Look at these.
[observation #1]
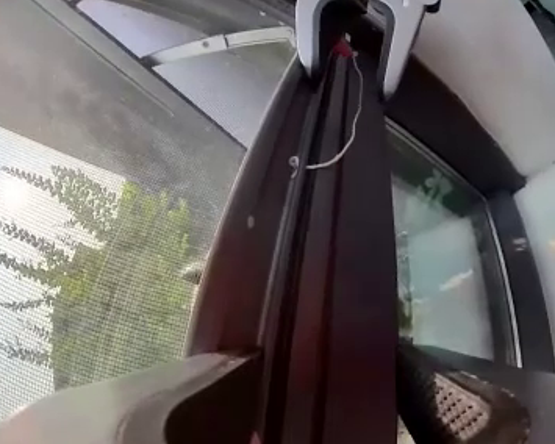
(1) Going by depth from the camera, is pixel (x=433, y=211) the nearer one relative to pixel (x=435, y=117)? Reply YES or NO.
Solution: NO
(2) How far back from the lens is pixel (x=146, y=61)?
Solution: About 44.0 centimeters from the camera.
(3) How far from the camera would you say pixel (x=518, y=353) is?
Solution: 32.6 centimeters or so.
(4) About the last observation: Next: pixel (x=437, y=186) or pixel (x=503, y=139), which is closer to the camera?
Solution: Closer: pixel (x=503, y=139)
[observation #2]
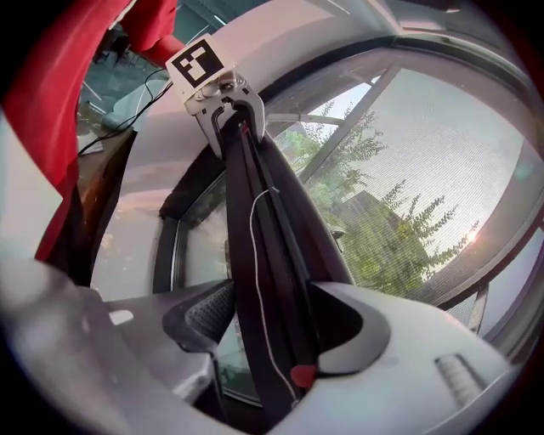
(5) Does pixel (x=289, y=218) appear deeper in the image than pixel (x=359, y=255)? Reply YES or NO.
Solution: NO
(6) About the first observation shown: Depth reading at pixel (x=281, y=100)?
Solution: It's roughly 15.4 centimeters from the lens.
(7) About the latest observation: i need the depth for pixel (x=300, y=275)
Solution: Maybe 9.7 centimeters.
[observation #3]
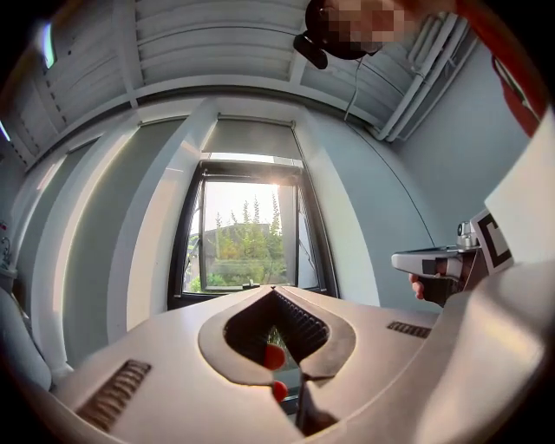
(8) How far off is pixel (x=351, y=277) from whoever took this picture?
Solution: Looks like 47.8 centimeters.
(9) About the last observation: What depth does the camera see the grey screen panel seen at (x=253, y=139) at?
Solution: The camera is 92.0 centimeters from the grey screen panel seen at (x=253, y=139).
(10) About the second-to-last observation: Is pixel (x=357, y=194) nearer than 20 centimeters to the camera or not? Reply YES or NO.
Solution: NO
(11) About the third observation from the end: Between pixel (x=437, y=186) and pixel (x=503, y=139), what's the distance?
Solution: 23.1 centimeters or so.
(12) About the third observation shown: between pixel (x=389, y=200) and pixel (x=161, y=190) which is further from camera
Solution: Pixel (x=389, y=200) is the more distant one.
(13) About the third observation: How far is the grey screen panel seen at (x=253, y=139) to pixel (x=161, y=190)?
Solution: About 80.1 centimeters, straight-line.
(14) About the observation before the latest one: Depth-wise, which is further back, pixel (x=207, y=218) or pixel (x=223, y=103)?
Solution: pixel (x=207, y=218)
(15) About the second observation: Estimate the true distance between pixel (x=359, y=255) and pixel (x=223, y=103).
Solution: About 52.4 centimeters apart.
